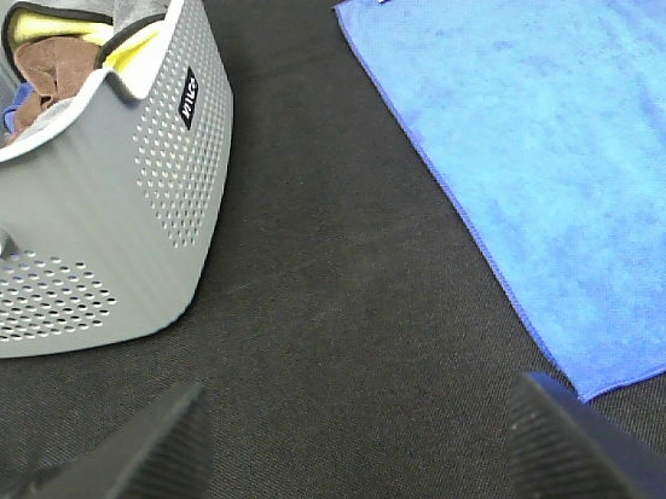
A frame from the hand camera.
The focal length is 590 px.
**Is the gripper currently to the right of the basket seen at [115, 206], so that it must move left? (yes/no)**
Yes.

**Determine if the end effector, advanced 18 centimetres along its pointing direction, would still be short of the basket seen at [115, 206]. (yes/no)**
Yes.

